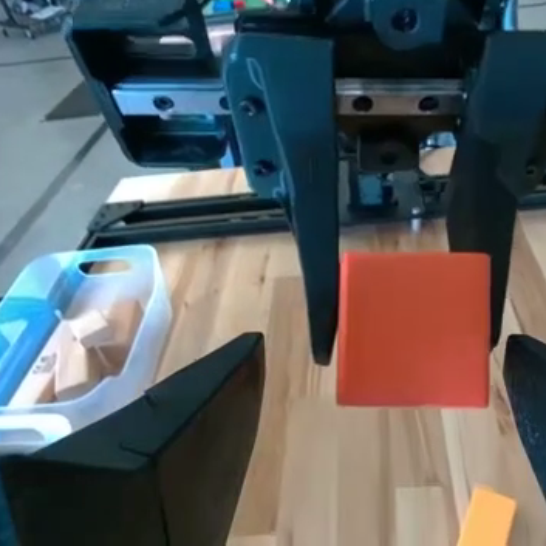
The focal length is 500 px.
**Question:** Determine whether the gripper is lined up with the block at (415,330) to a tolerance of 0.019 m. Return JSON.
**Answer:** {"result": true}

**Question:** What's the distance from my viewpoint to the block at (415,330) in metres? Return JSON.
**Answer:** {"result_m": 0.108}

